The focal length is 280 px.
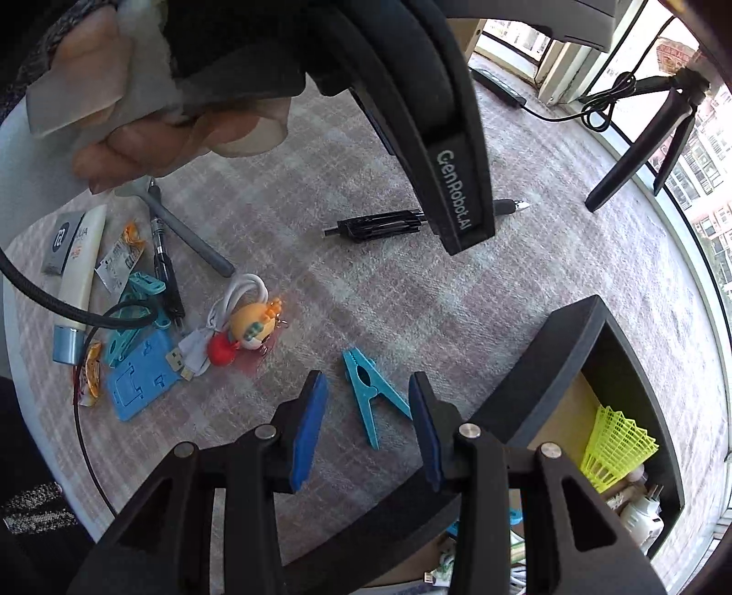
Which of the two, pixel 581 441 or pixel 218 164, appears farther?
pixel 218 164

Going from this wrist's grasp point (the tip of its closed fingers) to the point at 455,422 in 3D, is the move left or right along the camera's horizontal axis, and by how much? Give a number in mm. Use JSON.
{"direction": "right", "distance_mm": 27}

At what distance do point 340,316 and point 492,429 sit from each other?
0.10 m

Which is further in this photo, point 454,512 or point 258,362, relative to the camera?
point 258,362

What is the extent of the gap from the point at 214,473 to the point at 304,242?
13.6 cm

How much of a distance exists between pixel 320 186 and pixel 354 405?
140mm

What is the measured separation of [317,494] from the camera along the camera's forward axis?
0.444ft

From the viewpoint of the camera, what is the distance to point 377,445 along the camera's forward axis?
0.469 ft

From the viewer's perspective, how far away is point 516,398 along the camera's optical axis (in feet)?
0.41

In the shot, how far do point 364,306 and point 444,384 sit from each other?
63 millimetres

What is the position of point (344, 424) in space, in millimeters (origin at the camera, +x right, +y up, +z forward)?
(-12, -65, 145)

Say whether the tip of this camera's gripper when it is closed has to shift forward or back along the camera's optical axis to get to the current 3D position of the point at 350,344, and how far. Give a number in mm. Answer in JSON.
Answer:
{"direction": "forward", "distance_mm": 26}

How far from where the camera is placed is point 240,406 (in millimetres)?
145

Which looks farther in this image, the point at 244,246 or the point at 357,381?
the point at 244,246

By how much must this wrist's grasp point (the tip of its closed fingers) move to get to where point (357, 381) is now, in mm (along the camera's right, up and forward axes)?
(-6, -2, 13)

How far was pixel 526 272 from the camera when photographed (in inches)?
6.63

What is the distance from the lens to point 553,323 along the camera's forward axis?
14.8 cm

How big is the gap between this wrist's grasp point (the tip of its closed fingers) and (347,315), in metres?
0.04

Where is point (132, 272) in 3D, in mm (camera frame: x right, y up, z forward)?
(-174, 25, 156)

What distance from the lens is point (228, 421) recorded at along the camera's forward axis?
0.14 m

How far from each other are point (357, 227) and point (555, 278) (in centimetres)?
14.2

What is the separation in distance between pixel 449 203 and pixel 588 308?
0.12m

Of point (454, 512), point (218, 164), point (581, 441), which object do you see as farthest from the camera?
point (218, 164)

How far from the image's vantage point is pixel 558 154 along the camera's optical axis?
197mm

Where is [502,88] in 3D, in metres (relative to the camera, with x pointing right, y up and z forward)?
(0.138, 0.222, 0.199)

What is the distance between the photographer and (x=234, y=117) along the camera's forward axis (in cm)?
6.4

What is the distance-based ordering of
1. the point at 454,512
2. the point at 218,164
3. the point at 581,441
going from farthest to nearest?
1. the point at 218,164
2. the point at 581,441
3. the point at 454,512
